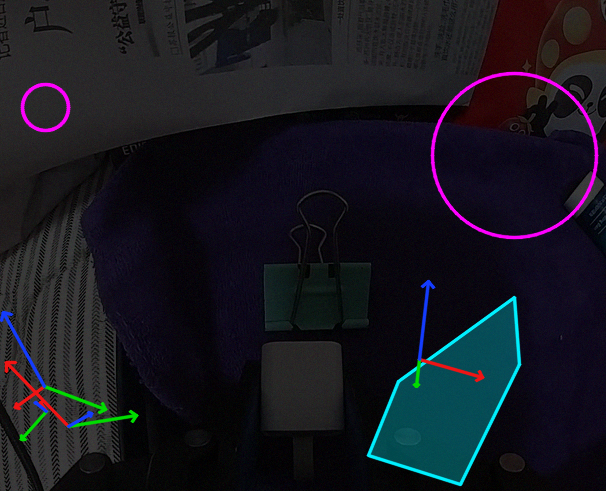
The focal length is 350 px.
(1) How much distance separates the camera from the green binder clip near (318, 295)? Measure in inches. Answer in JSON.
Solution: {"estimate_in": 5.1}
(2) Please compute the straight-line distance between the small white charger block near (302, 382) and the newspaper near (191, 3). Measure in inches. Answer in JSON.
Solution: {"estimate_in": 5.4}
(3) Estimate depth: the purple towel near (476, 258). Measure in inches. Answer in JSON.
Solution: {"estimate_in": 6.4}
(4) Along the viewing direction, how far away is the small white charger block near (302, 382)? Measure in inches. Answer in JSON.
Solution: {"estimate_in": 3.8}
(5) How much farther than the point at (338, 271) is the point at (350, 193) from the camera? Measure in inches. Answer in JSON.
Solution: {"estimate_in": 1.7}
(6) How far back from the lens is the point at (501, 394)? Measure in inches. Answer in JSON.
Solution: {"estimate_in": 4.8}
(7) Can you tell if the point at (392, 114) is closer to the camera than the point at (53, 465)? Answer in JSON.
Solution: {"estimate": false}
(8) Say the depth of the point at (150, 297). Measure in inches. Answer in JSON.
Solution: {"estimate_in": 4.2}
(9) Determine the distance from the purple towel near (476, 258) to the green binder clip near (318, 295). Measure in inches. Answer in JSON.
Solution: {"estimate_in": 3.5}
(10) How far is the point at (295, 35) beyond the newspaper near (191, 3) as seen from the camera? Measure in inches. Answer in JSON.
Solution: {"estimate_in": 0.9}
